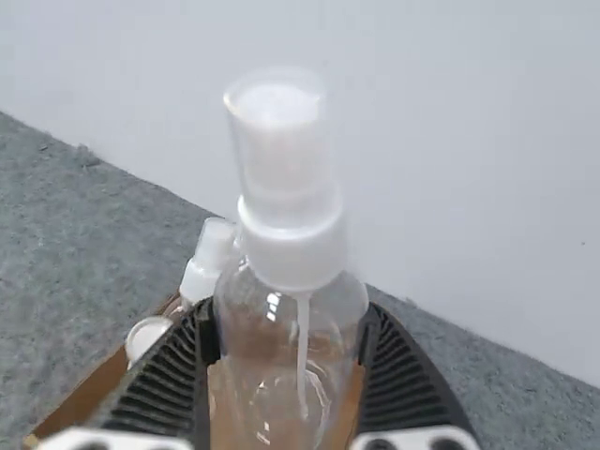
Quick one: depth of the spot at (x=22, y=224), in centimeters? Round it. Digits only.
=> 40
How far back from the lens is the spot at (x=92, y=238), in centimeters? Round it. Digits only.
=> 41
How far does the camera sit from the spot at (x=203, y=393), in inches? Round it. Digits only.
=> 4
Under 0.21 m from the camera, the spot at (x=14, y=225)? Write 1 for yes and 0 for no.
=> 0
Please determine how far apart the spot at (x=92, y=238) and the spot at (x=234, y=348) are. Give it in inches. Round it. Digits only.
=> 14
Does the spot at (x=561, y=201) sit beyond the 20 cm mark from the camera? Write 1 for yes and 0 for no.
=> 1
